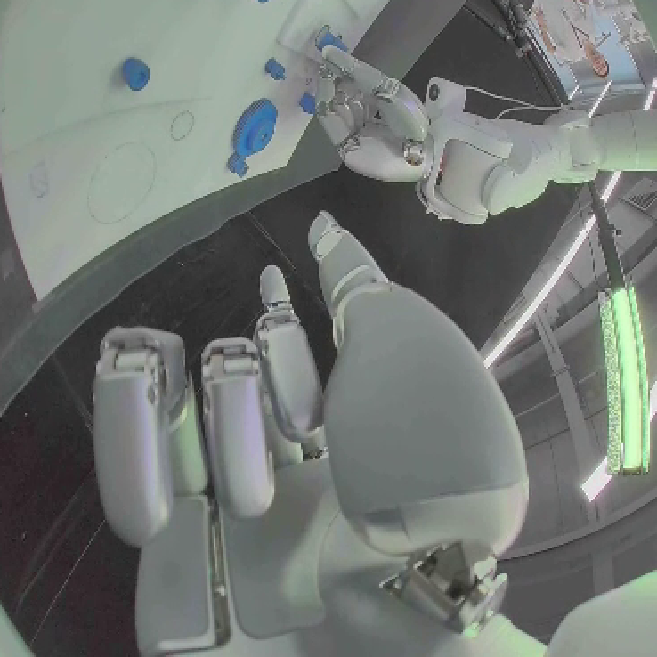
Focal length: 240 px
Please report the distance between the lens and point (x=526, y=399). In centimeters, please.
202

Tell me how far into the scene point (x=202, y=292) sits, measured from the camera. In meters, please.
0.77

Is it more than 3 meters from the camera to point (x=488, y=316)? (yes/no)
No

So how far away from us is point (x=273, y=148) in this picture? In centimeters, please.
33

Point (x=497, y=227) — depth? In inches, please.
38

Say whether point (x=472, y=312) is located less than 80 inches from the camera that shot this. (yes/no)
Yes

